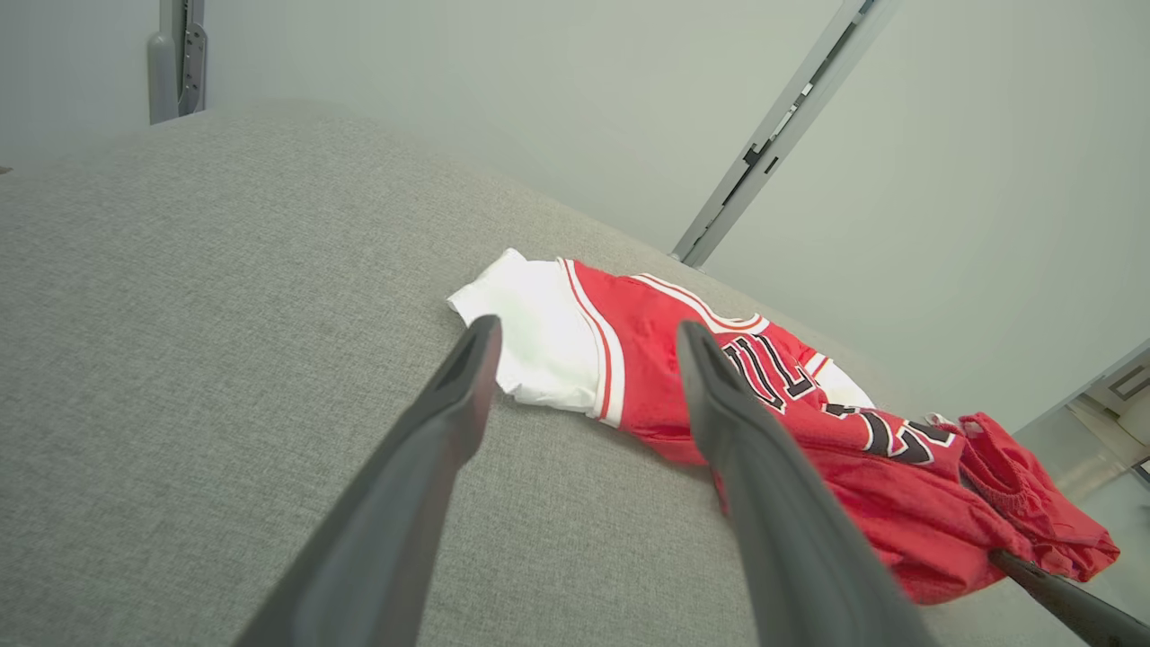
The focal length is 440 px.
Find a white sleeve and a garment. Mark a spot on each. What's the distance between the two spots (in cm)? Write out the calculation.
White sleeve: pixel (521, 290), depth: about 28.4 cm
Garment: pixel (588, 362), depth: about 26.8 cm
Gap in the image plane: about 6.2 cm
Depth gap = 28.4 - 26.8 = 1.6 cm
Distance = sqrt(gap in the image plane^2 + depth gap^2) = sqrt(6.2^2 + 1.6^2) = 6.4 cm
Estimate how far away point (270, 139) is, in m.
0.355
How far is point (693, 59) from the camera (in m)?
0.749
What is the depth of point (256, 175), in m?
0.306
